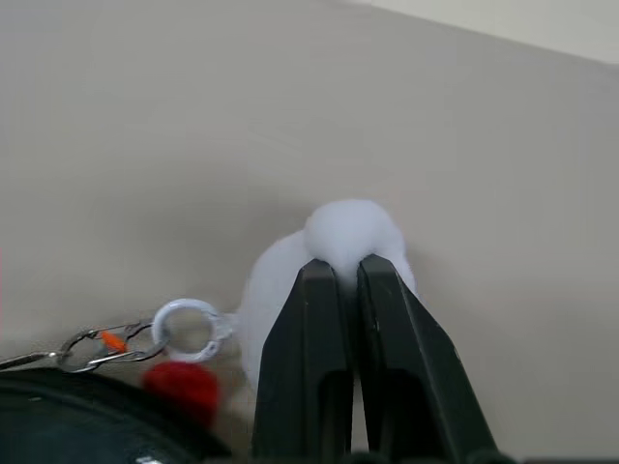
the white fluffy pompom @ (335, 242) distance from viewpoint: 8.9 cm
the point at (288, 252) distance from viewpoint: 10.5 cm
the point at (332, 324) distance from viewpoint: 6.6 cm
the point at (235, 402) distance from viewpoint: 12.9 cm
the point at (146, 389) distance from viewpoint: 12.7 cm
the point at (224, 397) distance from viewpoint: 12.9 cm
